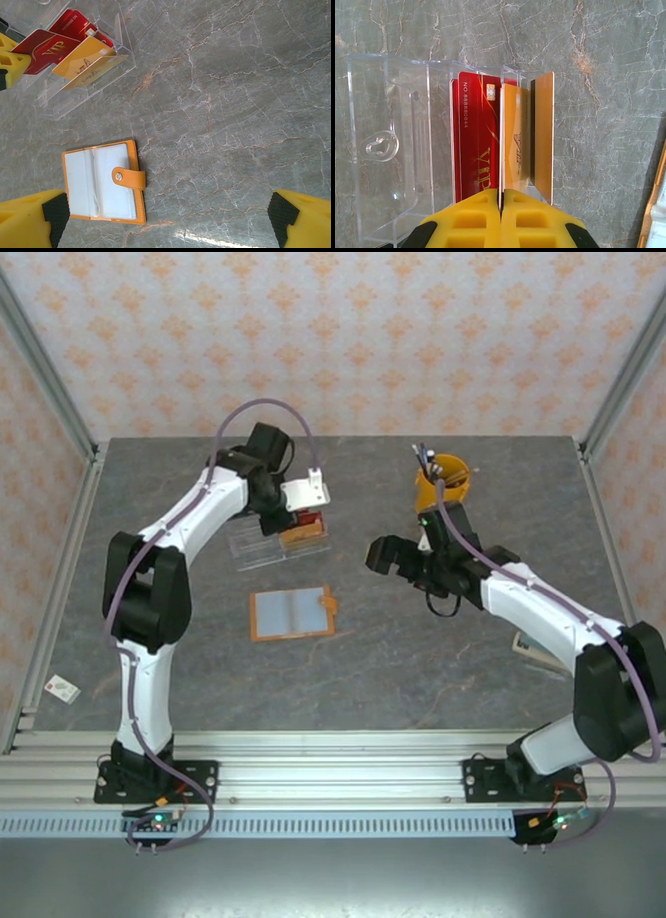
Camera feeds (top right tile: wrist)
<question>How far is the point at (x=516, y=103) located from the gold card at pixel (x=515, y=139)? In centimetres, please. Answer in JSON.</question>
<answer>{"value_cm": 2.5}</answer>
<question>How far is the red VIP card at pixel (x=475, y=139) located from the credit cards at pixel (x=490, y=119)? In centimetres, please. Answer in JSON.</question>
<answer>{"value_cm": 1.6}</answer>
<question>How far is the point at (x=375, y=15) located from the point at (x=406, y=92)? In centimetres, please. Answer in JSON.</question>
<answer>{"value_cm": 8.8}</answer>
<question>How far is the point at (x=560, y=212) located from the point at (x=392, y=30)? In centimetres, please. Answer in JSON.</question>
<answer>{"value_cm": 23.0}</answer>
